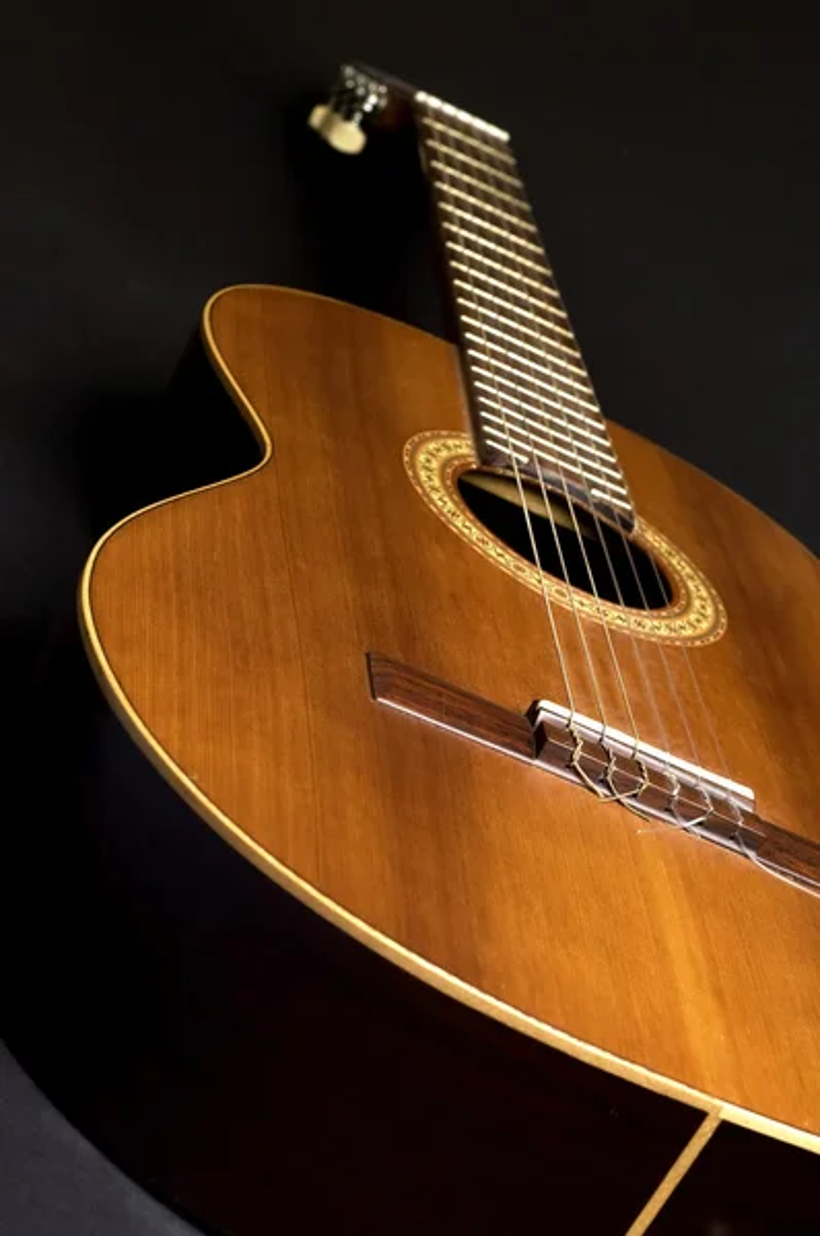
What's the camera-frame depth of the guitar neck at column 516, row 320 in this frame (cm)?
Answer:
The camera is 84.6cm from the guitar neck at column 516, row 320.
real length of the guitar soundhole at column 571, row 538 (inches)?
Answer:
It measures roughly 3.5in.
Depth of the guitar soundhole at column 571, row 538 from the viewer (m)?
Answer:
It's roughly 0.779m from the lens.
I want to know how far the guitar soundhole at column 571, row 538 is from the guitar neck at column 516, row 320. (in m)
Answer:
I'd say 0.112m.
